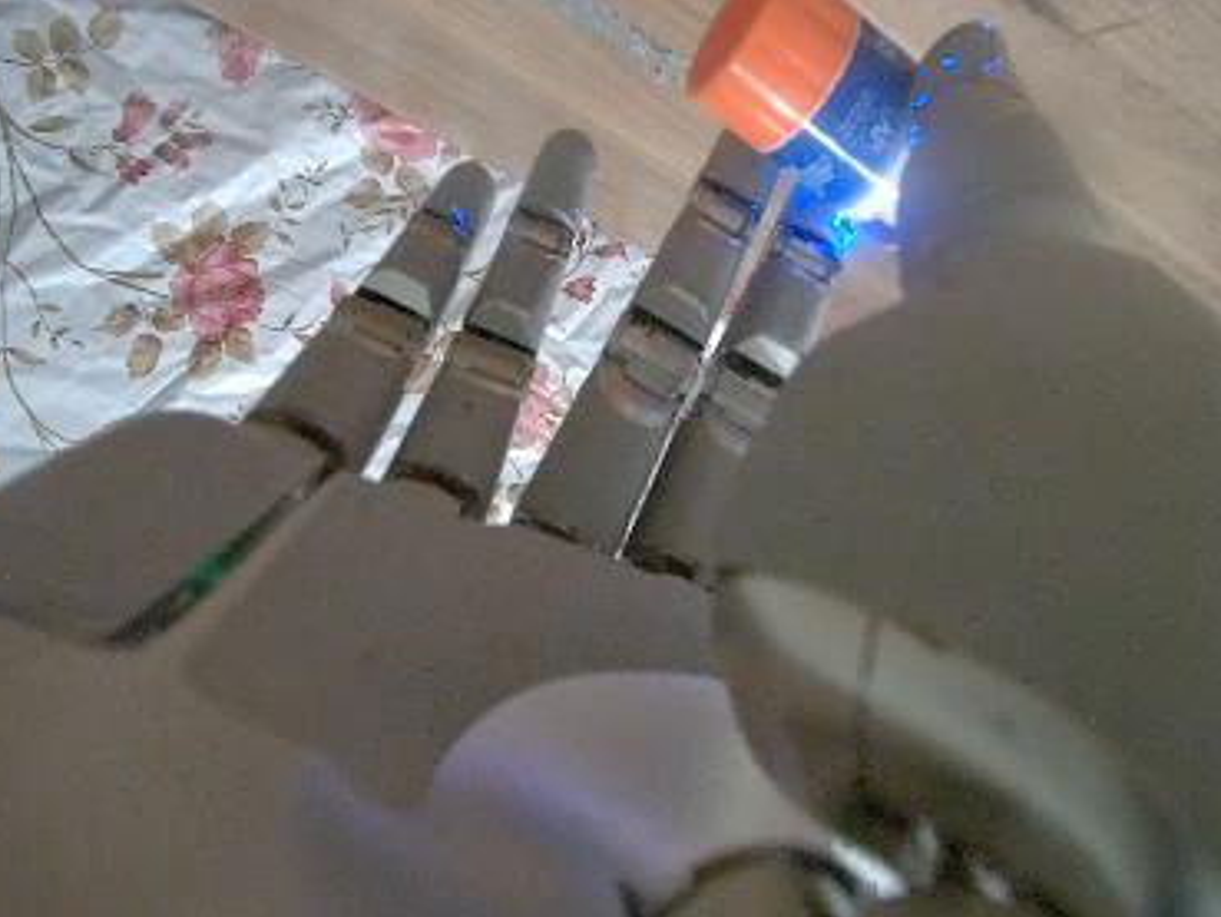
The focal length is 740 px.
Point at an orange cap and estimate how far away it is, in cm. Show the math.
Position in the image: (779, 34)
Opposite edges: (721, 10), (824, 93)
Apparent span = √((824 − 721)² + (93 − 10)²) = 132 px
Real span ≈ 2.2 cm
Distance = focal length × real span / apparent span = 740 × 2.2 / 132 = 12.3 cm
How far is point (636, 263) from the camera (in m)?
0.55
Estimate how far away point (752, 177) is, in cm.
13.3
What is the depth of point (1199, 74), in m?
0.18
